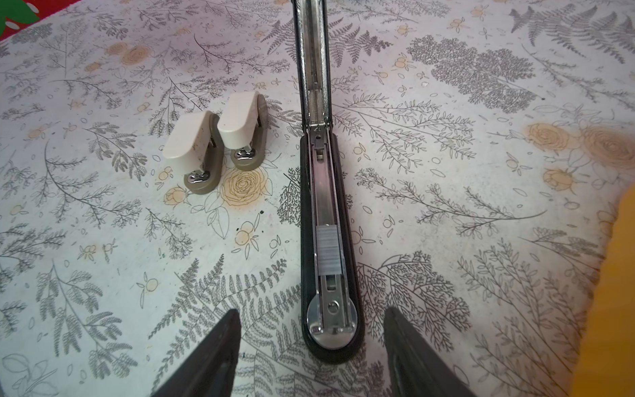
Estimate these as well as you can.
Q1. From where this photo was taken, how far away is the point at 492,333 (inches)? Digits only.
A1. 5.2

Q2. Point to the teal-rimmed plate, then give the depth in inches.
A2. teal-rimmed plate not visible

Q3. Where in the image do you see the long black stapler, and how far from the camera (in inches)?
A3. 327,191, 5.8 inches

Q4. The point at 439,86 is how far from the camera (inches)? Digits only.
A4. 8.7

